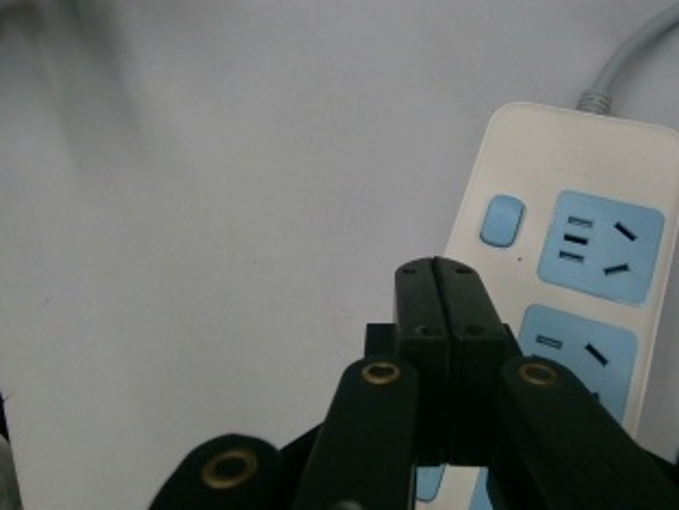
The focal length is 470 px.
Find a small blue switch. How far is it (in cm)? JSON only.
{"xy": [506, 209], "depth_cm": 16.3}
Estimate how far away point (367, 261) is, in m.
0.200
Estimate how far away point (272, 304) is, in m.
0.202
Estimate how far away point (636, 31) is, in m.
0.208
